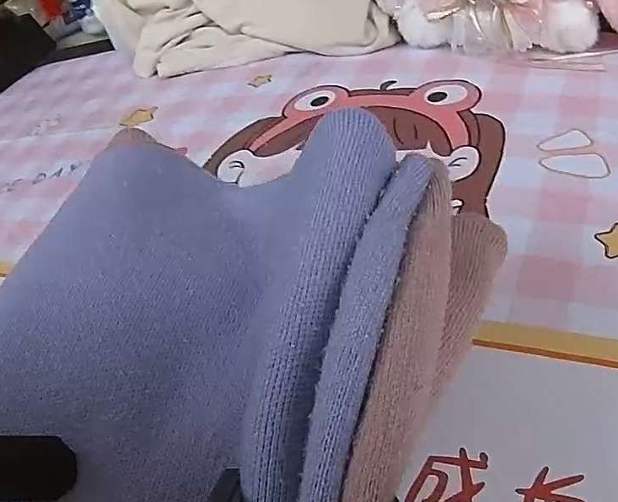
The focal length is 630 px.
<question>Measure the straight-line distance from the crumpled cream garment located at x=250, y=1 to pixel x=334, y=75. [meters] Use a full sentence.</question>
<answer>The actual distance between the crumpled cream garment located at x=250, y=1 and pixel x=334, y=75 is close to 0.131 meters.</answer>
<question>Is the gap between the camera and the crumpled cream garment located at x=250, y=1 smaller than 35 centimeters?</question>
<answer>No.</answer>
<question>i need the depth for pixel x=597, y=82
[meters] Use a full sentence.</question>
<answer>From the lens, pixel x=597, y=82 is about 0.378 meters away.</answer>
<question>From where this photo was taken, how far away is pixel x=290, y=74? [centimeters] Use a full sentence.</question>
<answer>Looking through the camera, pixel x=290, y=74 is about 49.5 centimeters away.</answer>
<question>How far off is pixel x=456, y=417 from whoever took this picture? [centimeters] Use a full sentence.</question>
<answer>Seen from the camera, pixel x=456, y=417 lies at a depth of 22.5 centimeters.</answer>
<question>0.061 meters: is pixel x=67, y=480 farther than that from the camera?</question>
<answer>Yes.</answer>
